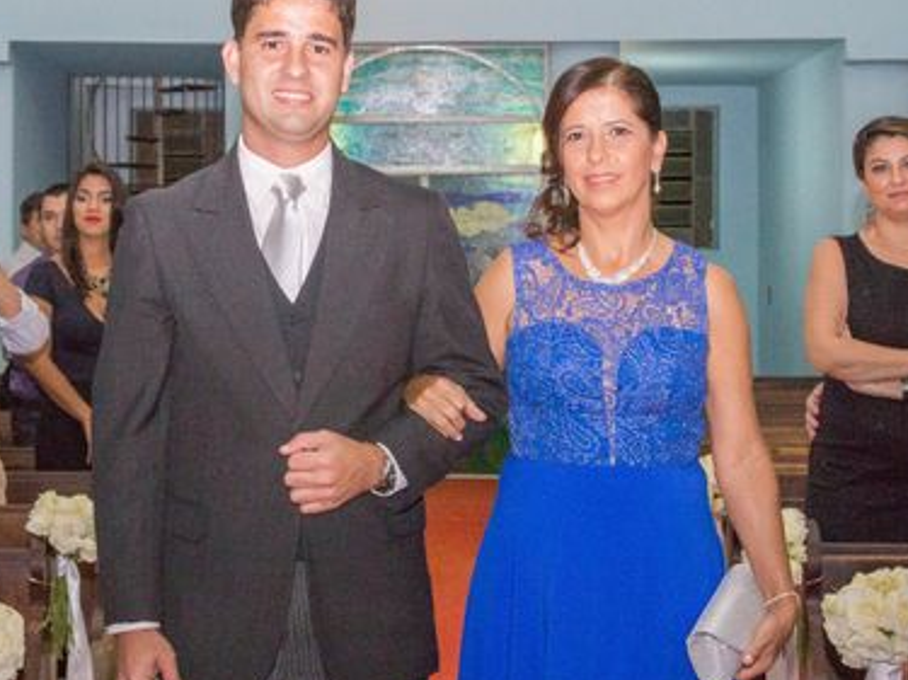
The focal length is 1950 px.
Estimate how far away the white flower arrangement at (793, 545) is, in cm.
457.0
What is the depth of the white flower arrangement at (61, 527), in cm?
501.6
